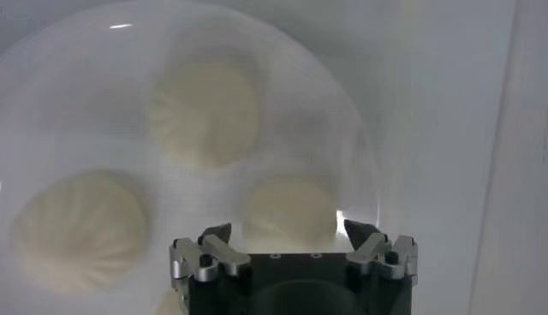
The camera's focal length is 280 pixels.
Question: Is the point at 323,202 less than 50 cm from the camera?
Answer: Yes.

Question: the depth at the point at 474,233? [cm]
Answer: Around 31.2 cm.

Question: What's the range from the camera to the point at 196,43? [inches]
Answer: Around 7.8 in.

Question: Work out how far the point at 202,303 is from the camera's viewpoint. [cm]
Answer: Around 13.1 cm.

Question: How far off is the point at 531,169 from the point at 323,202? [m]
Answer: Around 0.226 m.

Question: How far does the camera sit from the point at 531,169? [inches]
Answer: Around 11.3 in.

